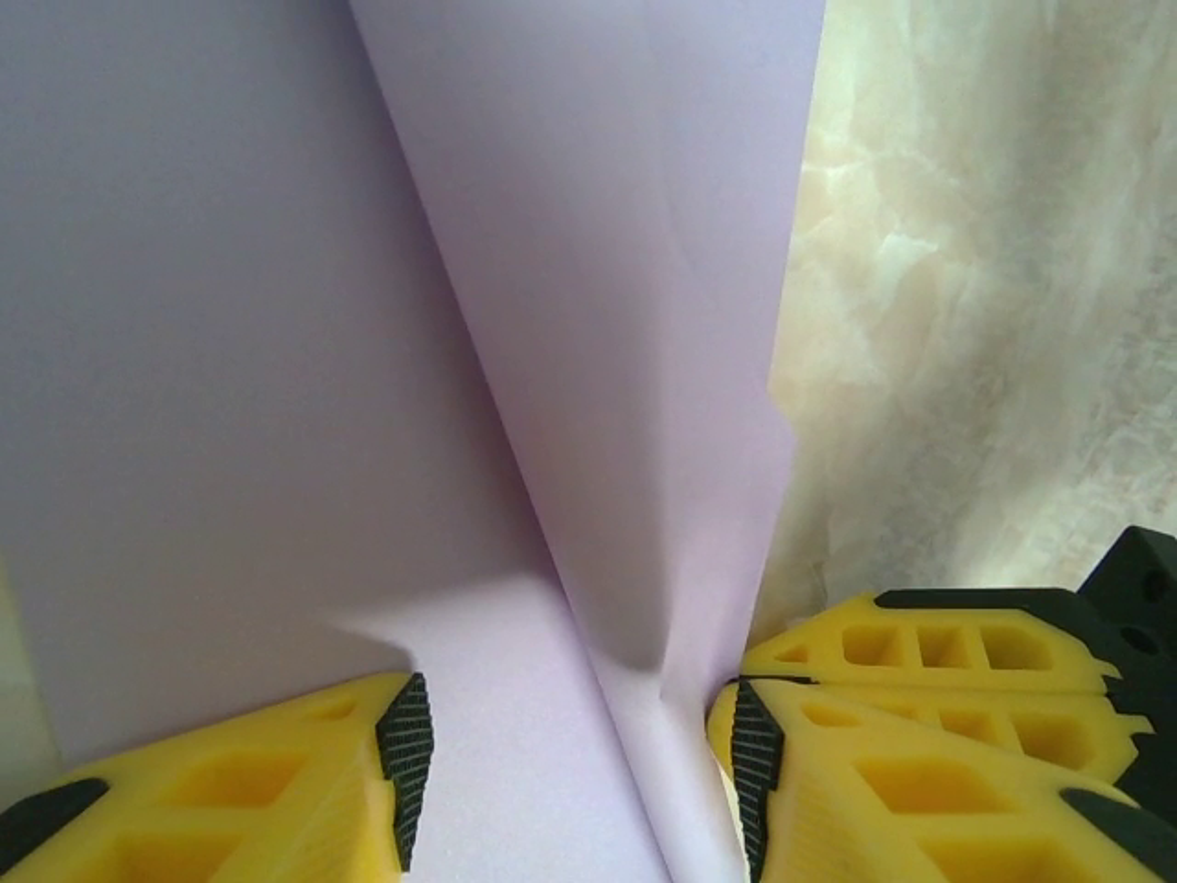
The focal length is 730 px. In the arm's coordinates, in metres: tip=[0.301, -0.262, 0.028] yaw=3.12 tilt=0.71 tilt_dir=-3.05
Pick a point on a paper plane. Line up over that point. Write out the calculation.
Paper plane: at (554, 276)
Spot straight below the gripper: (517, 657)
Gap right in the picture ≈ 0.006 m
Gap up in the picture ≈ 0.053 m
Picture right, in the arm's axes = (cos(yaw), sin(yaw)) = (cos(3.12), sin(3.12)) = (-1.000, 0.022)
Picture up, in the arm's axes = (-sin(yaw), cos(yaw)) = (-0.022, -1.000)
Move = gap right · picture right + gap up · picture up = 0.006 · (-1.000, 0.022) + 0.053 · (-0.022, -1.000) = (-0.007, -0.053) m
Target = tip + move = (0.301, -0.262) + (-0.007, -0.053) = (0.294, -0.315) m
Length of the move = √((-0.007)² + (-0.053)²) = 0.053 m
Lined up to begin with (within 0.02 m)? 0.053 ≥ 0.02, so no
